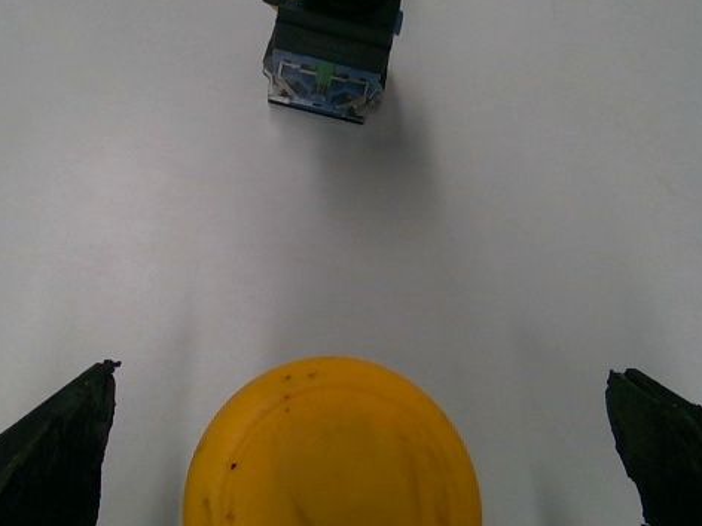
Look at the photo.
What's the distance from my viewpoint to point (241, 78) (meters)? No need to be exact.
0.18
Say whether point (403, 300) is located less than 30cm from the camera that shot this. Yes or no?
yes
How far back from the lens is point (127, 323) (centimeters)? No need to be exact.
15
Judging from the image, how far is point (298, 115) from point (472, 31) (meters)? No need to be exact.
0.07
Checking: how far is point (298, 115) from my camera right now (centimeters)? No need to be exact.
18
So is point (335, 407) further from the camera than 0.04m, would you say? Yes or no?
yes
